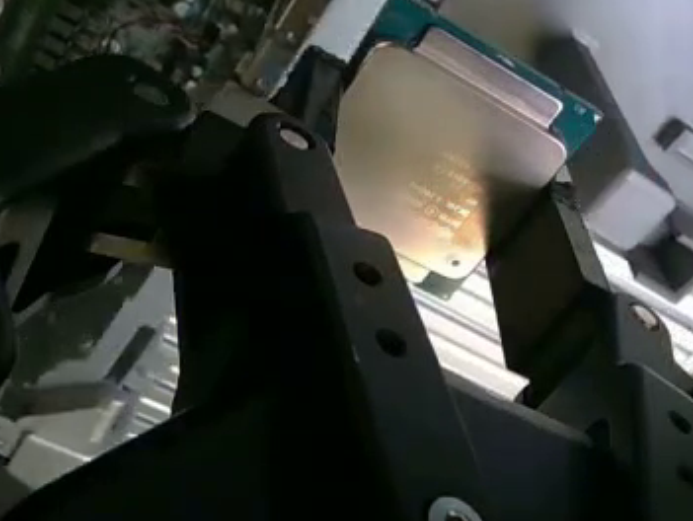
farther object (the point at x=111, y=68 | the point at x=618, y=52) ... point at x=618, y=52
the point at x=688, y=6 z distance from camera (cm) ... 36.7
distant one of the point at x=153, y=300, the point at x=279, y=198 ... point at x=153, y=300
